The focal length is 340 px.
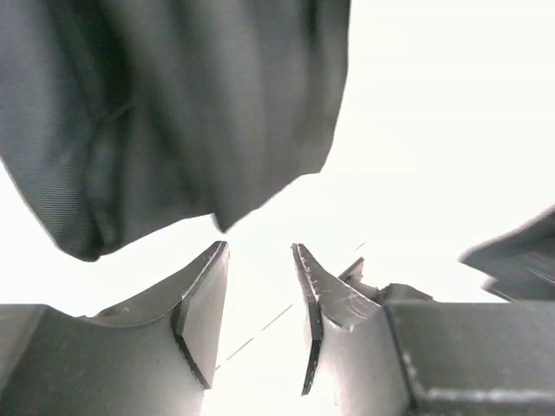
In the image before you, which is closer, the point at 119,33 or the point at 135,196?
the point at 119,33

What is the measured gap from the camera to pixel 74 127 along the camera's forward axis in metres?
0.173

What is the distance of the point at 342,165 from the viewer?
0.461 meters

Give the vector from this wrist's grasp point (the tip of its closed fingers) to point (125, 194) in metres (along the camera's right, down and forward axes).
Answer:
(-0.085, -0.027, 0.058)

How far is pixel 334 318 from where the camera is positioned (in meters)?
0.068

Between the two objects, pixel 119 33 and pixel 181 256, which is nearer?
pixel 119 33

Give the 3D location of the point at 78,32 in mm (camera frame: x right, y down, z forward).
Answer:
(-94, -86, 161)

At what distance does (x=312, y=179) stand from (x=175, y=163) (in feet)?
0.691

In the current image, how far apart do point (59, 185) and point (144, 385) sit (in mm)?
148

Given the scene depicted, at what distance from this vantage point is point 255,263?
0.349 metres

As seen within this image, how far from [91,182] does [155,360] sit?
0.149m

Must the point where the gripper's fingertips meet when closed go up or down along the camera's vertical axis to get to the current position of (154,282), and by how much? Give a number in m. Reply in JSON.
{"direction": "down", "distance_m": 0.035}

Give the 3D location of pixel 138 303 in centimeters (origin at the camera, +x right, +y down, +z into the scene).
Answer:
(-3.2, 2.2, 8.0)

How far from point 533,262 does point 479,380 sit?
0.791 ft

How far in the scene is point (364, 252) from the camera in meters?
0.668

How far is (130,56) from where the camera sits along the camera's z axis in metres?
0.179

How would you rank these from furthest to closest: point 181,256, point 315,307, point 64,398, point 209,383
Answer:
point 181,256
point 209,383
point 315,307
point 64,398

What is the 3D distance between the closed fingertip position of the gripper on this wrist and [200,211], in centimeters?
12.5

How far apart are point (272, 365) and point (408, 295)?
235mm

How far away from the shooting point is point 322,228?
1.529 ft

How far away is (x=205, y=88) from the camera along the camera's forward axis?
0.683 feet

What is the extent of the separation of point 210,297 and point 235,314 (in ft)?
0.769

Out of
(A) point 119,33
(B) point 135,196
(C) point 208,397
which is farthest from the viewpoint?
(C) point 208,397

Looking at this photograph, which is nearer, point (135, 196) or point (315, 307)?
point (315, 307)

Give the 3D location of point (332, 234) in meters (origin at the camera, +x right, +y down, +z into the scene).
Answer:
(0.089, 0.035, 0.504)

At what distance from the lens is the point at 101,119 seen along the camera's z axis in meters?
0.184

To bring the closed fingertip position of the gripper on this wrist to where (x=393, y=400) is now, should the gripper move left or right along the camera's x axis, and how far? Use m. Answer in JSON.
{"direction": "right", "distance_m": 0.020}
